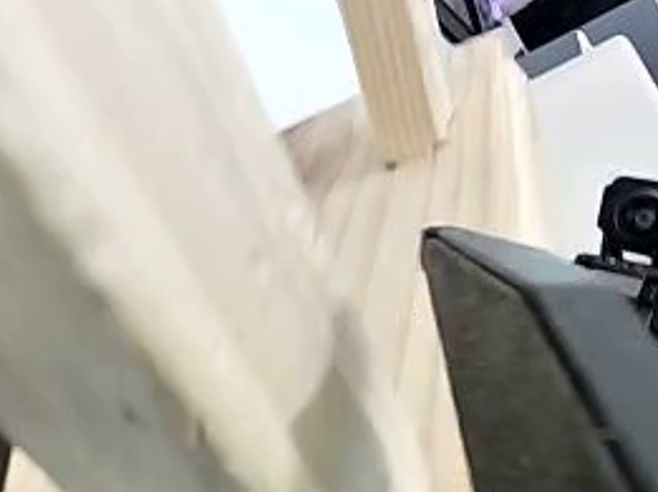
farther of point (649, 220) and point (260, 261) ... point (649, 220)
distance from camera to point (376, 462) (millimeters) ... 99
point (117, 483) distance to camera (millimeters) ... 69
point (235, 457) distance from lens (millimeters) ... 69
